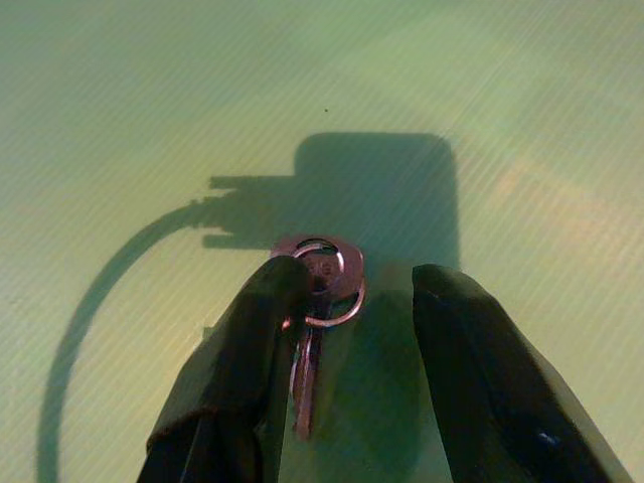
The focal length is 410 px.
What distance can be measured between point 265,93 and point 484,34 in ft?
0.27

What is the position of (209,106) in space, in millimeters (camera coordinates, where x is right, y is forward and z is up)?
(-42, 148, 49)

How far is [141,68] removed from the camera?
156 millimetres

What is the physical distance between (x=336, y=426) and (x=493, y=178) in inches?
3.55

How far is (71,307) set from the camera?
132mm

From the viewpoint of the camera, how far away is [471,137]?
0.14 m

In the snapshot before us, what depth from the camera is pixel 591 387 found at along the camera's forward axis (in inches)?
4.43

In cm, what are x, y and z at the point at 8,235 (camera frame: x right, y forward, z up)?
(-11.1, 14.1, 0.2)

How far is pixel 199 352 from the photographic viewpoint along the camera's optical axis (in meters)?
0.10

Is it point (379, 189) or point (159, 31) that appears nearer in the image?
point (379, 189)

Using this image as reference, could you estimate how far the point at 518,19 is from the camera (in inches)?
5.80

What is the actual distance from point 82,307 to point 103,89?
84 millimetres

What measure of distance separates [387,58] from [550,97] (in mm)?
58

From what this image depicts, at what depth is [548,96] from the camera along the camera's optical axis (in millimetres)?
139

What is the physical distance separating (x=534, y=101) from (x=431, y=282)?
0.09 metres

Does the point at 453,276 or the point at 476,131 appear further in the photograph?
the point at 476,131

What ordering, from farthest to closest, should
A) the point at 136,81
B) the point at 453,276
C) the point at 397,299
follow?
the point at 136,81 → the point at 397,299 → the point at 453,276

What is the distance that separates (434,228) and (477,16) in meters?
0.09

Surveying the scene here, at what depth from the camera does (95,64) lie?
0.519ft

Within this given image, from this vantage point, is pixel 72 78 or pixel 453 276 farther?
pixel 72 78

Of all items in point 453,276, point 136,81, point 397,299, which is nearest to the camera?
point 453,276

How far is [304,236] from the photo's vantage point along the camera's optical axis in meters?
0.15

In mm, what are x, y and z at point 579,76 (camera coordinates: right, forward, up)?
(89, 140, 57)
